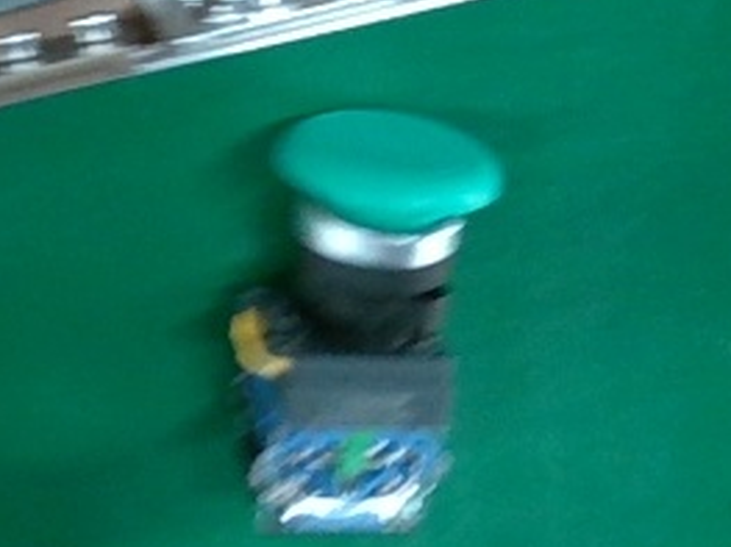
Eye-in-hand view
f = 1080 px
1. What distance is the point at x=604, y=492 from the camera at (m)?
0.258 metres
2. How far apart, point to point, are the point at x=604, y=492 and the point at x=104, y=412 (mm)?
115 millimetres
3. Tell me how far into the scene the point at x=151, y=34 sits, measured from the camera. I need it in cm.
20.3 centimetres
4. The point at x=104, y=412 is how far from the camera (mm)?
220 millimetres
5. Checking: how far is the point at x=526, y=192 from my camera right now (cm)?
22.5 centimetres
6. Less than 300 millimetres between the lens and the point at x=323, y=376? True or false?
True
